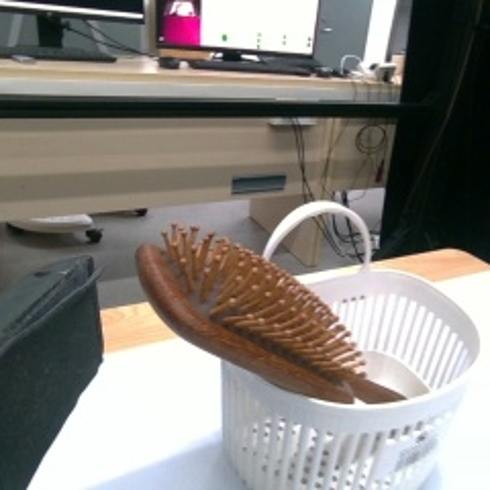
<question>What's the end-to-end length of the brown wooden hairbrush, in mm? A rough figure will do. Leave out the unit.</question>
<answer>124</answer>
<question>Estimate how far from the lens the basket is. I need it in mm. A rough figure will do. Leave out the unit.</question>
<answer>218</answer>
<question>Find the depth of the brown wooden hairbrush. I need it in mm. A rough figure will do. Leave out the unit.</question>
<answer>182</answer>
